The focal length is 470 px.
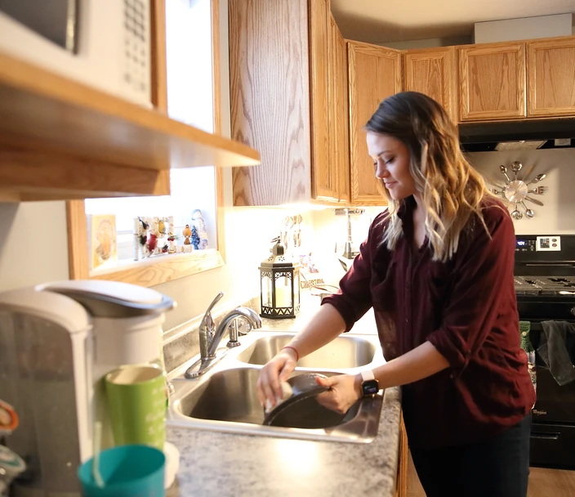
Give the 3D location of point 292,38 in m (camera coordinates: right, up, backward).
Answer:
(0.02, 0.81, -1.82)

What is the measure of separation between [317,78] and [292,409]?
128 centimetres

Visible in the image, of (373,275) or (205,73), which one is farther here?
(205,73)

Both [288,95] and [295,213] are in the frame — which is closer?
[288,95]

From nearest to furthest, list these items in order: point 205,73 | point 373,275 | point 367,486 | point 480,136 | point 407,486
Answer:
point 367,486 → point 373,275 → point 205,73 → point 407,486 → point 480,136

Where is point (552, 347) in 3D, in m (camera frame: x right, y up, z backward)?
(1.43, -0.53, -2.55)

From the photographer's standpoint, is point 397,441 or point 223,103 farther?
point 223,103

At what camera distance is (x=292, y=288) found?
2.03 meters

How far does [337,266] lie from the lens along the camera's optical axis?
3449 mm

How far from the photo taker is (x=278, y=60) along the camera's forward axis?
1838 millimetres

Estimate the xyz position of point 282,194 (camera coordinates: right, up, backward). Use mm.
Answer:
(-21, 211, -1866)

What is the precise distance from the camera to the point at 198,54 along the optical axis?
66.8 inches

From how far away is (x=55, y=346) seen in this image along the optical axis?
60 centimetres

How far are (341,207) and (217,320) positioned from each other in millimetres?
1486

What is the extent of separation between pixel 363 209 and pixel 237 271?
1698mm

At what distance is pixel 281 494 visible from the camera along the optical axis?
750mm

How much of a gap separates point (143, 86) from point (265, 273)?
147 cm

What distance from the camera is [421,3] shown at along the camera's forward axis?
2.70 metres

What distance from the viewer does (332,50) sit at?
7.73 feet

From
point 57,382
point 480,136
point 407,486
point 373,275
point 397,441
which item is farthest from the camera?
point 480,136

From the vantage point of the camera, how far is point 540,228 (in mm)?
3268

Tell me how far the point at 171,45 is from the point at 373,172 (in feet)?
5.12

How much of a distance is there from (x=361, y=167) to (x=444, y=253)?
1.78 m
